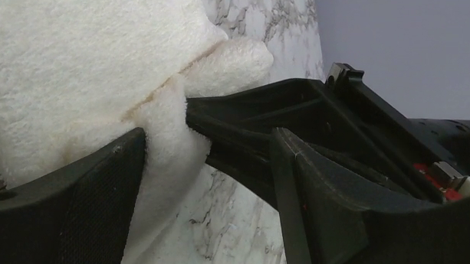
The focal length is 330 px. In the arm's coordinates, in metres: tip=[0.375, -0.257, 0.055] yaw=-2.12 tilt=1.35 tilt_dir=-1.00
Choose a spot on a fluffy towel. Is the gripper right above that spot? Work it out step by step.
Fluffy towel: pixel (48, 5)
Where the gripper would land: (167, 136)
Gap right in the image: about -0.060 m
Gap up in the image: about 0.044 m
Image right, in the arm's axes = (cos(yaw), sin(yaw)) = (cos(-2.12), sin(-2.12)) = (-0.522, -0.853)
Image up, in the arm's axes = (-sin(yaw), cos(yaw)) = (0.853, -0.522)
Move = gap right * image right + gap up * image up = -0.060 * (-0.522, -0.853) + 0.044 * (0.853, -0.522) = (0.069, 0.028) m
New position = tip + move = (0.375, -0.257) + (0.069, 0.028) = (0.444, -0.229) m
Length of the move = sqrt(0.069^2 + 0.028^2) = 0.074 m
Lined up (within 0.02 m)? 0.074 >= 0.02, so no
